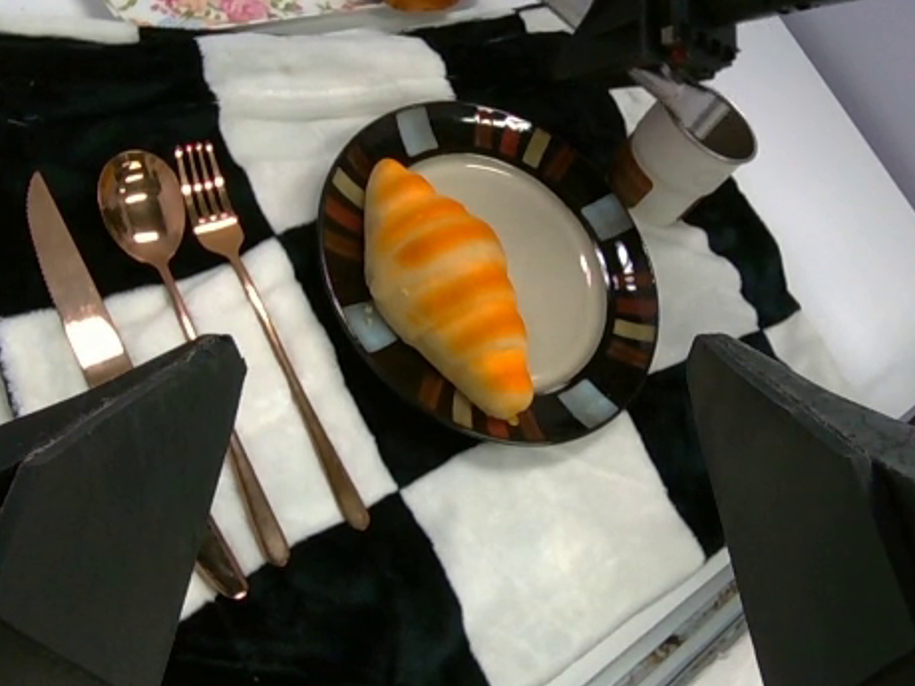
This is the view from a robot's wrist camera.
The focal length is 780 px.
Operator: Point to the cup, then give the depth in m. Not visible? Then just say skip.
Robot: (685,146), 0.503 m
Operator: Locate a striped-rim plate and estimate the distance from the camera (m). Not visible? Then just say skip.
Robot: (615,275), 0.502 m
